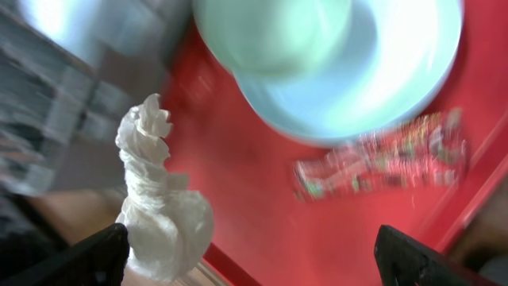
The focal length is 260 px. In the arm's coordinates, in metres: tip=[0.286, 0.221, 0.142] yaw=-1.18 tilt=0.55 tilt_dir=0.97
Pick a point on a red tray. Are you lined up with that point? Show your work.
Red tray: pixel (290, 242)
Spot straight below the gripper: (304, 183)
Error right in the image ≈ -0.015 m
Error up in the image ≈ -0.057 m
Image right, in the arm's axes = (cos(yaw), sin(yaw)) = (cos(-1.18), sin(-1.18)) = (0.381, -0.925)
Image up, in the arm's axes = (-sin(yaw), cos(yaw)) = (0.925, 0.381)
Move = error right · image right + error up · image up = -0.015 · (0.381, -0.925) + (-0.057) · (0.925, 0.381) = (-0.058, -0.008) m
Goal = tip + move = (0.286, 0.221) + (-0.058, -0.008) = (0.228, 0.213) m
Length of the move = √((-0.058)² + (-0.008)²) = 0.059 m
Lined up (within 0.02 m)? 0.059 ≥ 0.02, so no
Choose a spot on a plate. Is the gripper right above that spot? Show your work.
Plate: pixel (379, 82)
Spot straight below the gripper: (304, 183)
Error right in the image ≈ 0.064 m
Error up in the image ≈ 0.089 m
Image right, in the arm's axes = (cos(yaw), sin(yaw)) = (cos(-1.18), sin(-1.18)) = (0.381, -0.925)
Image up, in the arm's axes = (-sin(yaw), cos(yaw)) = (0.925, 0.381)
Move = error right · image right + error up · image up = 0.064 · (0.381, -0.925) + 0.089 · (0.925, 0.381) = (0.107, -0.025) m
Goal = tip + move = (0.286, 0.221) + (0.107, -0.025) = (0.393, 0.196) m
Length of the move = √(0.107² + (-0.025)²) = 0.110 m
Lined up (within 0.02 m)? 0.110 ≥ 0.02, so no
